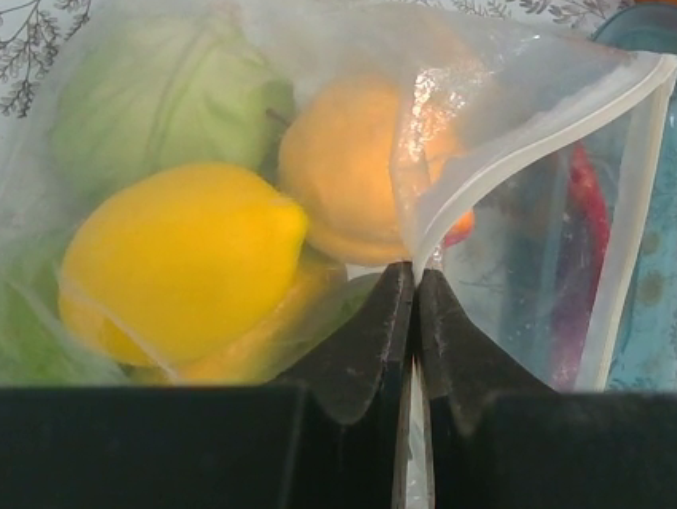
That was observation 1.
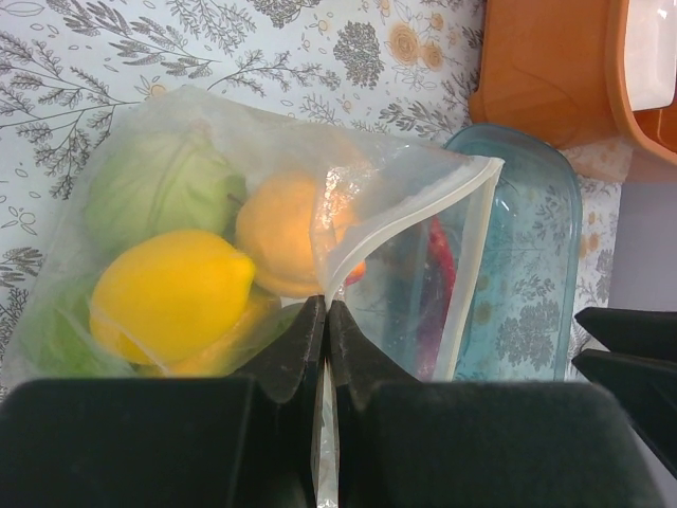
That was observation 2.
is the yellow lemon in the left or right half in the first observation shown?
left
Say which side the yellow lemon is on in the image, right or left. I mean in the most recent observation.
left
